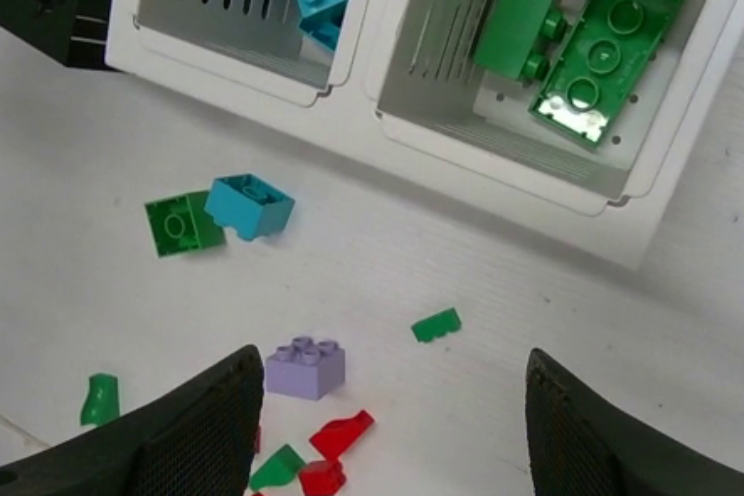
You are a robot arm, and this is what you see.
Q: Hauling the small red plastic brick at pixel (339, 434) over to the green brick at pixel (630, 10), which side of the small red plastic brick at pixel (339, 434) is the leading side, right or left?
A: right
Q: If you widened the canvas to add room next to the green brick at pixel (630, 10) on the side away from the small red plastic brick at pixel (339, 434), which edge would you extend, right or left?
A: right
